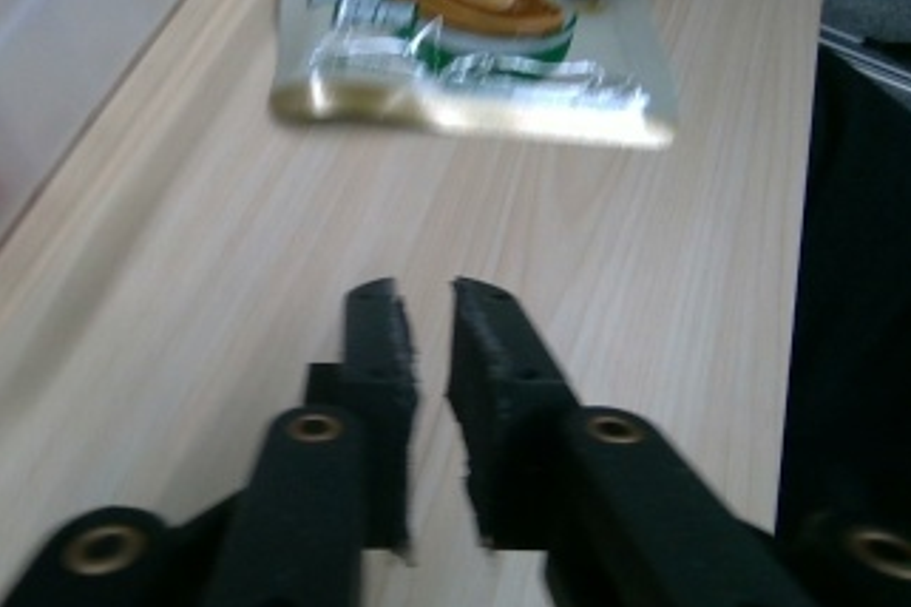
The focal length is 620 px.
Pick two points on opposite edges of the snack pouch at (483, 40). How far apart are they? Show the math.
Actual size: about 12.9 cm
Edges: (280, 25), (662, 54)
Apparent size = sqrt((662 - 280)^2 + (54 - 25)^2) = 383 px
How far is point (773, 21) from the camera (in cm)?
22.3
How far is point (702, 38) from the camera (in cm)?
21.5
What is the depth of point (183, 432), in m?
0.142
